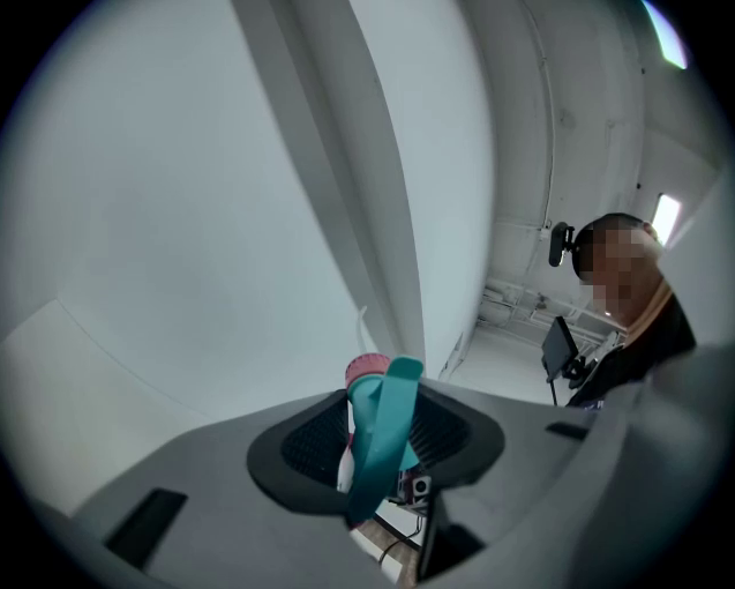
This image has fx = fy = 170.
Input: What distance is the point at <488, 358> from the camera at?
A) 2103 millimetres
B) 1083 millimetres
Output: A
Input: Tell me which of the point at <497, 345> and the point at <343, 330> sits nearer to the lens.
A) the point at <497, 345>
B) the point at <343, 330>
Output: B
Input: From the point at <322, 283>, how far is the point at <406, 276>?
A) 118 millimetres
B) 173 millimetres
C) 80 millimetres
D) 255 millimetres
Output: D
Input: The point at <406, 276> vs the point at <335, 258>, which is nearer the lens?
A) the point at <406, 276>
B) the point at <335, 258>
Output: B
